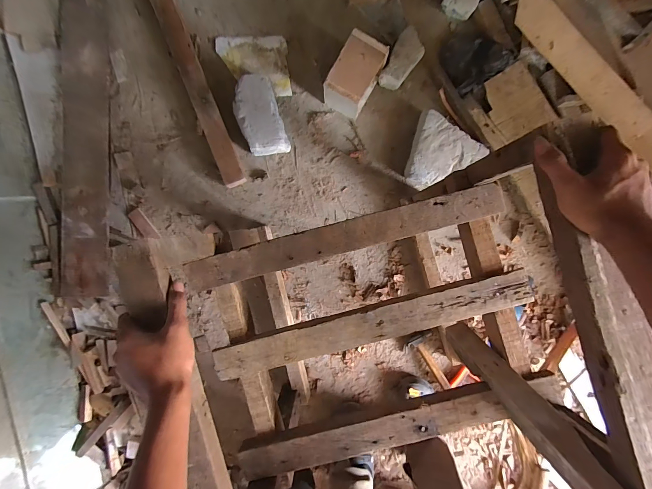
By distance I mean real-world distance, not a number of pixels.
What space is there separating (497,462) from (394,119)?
41.67 inches

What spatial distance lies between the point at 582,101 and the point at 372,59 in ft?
1.844

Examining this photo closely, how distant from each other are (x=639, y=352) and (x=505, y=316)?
0.643ft

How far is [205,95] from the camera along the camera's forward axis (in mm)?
840

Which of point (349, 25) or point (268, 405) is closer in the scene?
point (268, 405)

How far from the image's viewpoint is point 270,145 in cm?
83.6

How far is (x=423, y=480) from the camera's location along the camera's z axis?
2.186 ft

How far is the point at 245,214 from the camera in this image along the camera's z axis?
2.948ft

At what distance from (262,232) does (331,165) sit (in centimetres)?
28.2

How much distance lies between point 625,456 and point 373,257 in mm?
620

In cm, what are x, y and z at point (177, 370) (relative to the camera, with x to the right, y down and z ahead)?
(-16.4, 13.9, 33.4)

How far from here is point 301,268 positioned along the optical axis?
35.57 inches

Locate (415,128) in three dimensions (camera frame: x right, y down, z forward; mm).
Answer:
(257, -334, 872)

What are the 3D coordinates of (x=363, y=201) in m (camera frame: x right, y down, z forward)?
(0.112, -0.129, 0.902)

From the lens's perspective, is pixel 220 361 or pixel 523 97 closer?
pixel 220 361

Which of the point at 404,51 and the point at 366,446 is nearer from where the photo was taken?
the point at 366,446

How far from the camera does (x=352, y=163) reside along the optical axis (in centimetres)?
89.5

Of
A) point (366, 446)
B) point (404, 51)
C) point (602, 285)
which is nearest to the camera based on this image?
point (602, 285)

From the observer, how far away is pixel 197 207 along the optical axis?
89.5 centimetres

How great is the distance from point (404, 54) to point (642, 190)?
688 millimetres

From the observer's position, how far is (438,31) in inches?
34.03

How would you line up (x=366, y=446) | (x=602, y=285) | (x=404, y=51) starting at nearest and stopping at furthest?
(x=602, y=285) → (x=366, y=446) → (x=404, y=51)

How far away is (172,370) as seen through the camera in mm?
331
